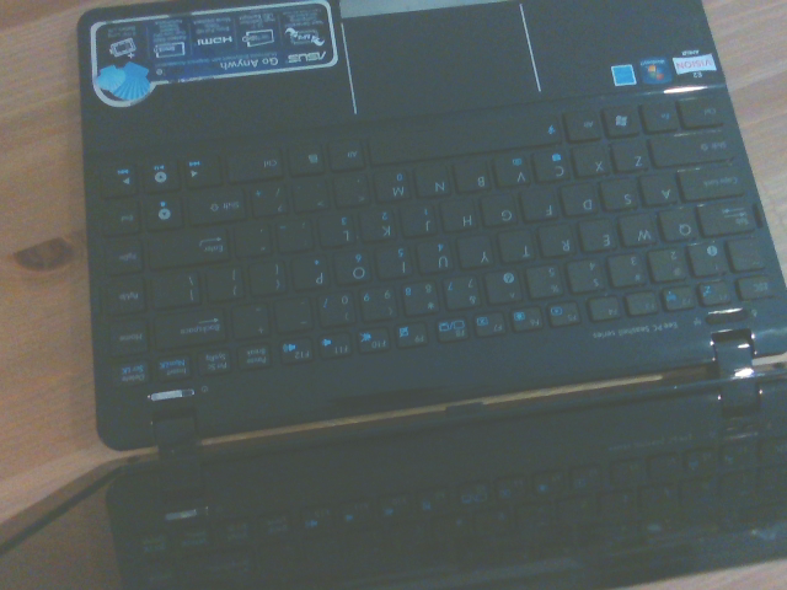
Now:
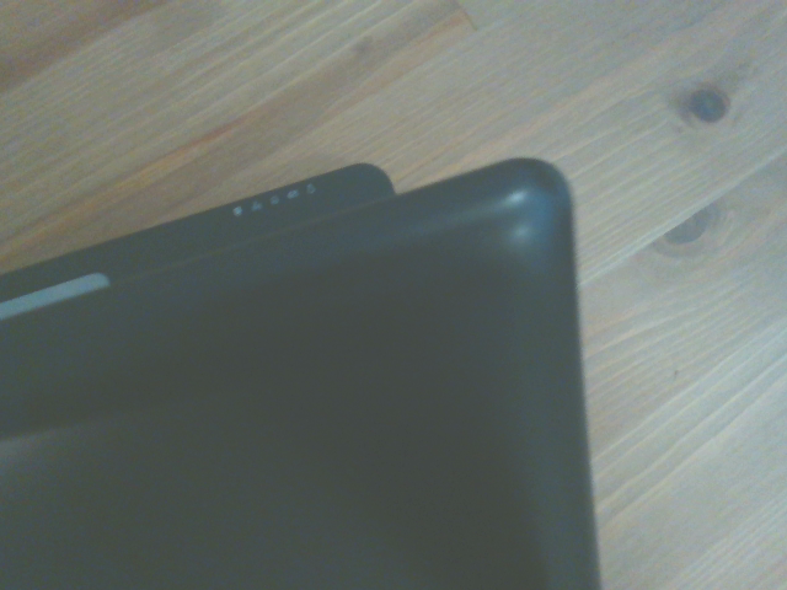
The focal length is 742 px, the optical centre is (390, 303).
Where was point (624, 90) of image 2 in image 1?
out of view
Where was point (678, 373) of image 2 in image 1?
out of view
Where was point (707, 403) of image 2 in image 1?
out of view
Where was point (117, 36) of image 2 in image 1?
out of view
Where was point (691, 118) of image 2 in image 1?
out of view
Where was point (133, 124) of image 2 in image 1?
out of view
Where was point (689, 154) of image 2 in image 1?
out of view
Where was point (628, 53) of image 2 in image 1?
out of view
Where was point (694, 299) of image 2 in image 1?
out of view
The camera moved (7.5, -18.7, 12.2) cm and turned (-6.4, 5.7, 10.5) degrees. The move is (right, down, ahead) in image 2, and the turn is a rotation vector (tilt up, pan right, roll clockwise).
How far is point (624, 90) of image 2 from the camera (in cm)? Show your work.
In image 1: out of view, so can't triangulate
Depth by eye ≈ 26.1 cm
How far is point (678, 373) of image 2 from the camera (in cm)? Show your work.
In image 1: out of view, so can't triangulate
Depth by eye ≈ 25.2 cm
